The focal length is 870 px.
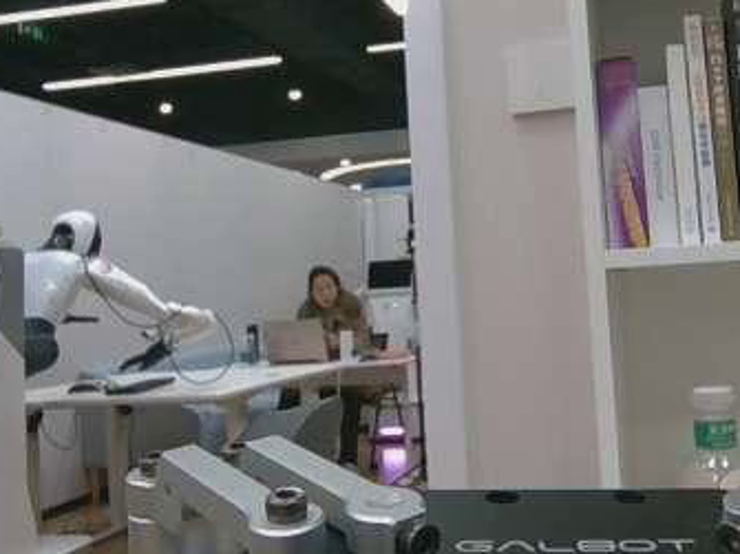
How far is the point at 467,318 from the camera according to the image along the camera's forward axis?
1126 mm

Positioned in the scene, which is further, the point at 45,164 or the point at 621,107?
the point at 45,164

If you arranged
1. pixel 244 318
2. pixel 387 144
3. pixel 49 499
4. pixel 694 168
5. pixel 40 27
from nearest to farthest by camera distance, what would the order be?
pixel 694 168, pixel 49 499, pixel 244 318, pixel 387 144, pixel 40 27

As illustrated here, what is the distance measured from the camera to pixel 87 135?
500.3 cm

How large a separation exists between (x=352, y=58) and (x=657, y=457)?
5877 mm

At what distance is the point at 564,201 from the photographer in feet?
3.542

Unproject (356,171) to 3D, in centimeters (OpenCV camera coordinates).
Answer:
(-9.7, -81.9, 666.8)

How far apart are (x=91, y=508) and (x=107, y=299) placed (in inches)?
74.88

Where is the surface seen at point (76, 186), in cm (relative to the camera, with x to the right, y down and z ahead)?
(-155.8, -49.9, 488.9)

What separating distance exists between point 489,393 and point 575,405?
0.112m

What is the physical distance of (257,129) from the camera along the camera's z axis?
7.083 meters

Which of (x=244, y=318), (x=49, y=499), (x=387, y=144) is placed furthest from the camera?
(x=387, y=144)

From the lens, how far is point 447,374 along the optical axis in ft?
3.677

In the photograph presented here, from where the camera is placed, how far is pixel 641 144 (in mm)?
865

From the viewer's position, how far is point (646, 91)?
86.2 centimetres

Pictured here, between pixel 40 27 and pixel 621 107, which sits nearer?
pixel 621 107

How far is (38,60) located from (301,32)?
6.610ft

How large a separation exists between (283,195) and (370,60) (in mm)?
1210

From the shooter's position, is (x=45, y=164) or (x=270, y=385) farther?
(x=45, y=164)

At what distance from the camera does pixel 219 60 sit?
6.861 meters

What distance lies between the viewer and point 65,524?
435.4 centimetres

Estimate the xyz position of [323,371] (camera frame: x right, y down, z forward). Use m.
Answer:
(-0.203, 0.426, 4.068)

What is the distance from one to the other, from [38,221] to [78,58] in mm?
2572
